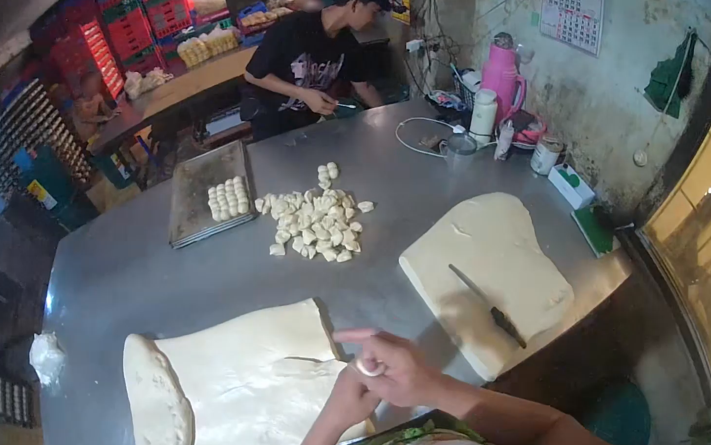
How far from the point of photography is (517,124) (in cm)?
99.4

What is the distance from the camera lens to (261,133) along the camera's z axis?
49.89 inches

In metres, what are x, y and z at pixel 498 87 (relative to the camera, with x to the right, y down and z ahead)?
(0.551, -0.533, 0.990)

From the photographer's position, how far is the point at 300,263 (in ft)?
2.806

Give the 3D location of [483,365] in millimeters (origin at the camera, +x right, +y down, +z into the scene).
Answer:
(310, 337, 613)

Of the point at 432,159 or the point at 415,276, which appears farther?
the point at 432,159

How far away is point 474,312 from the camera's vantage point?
682mm

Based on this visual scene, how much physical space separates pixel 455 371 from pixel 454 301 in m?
0.178

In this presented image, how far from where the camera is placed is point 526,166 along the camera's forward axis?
102.1 cm

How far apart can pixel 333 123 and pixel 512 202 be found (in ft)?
2.657

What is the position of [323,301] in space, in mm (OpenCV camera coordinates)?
(-85, 213, 788)

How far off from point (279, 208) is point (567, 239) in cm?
94.3

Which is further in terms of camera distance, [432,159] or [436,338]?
[432,159]

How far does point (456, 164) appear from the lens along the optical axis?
38.57 inches

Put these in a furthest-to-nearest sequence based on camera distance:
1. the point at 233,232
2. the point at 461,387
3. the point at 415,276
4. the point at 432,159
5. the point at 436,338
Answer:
the point at 432,159 > the point at 233,232 > the point at 415,276 > the point at 436,338 > the point at 461,387

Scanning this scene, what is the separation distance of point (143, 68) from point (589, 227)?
3.500 meters

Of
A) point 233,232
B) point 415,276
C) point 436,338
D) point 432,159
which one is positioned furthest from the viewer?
point 432,159

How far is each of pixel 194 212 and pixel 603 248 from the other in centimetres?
144.8

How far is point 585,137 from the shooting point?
87.4cm

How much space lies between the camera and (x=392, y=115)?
129.6cm

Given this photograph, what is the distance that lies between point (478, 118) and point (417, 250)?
60.1cm

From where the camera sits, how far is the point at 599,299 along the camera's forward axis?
0.670 m

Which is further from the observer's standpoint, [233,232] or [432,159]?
[432,159]
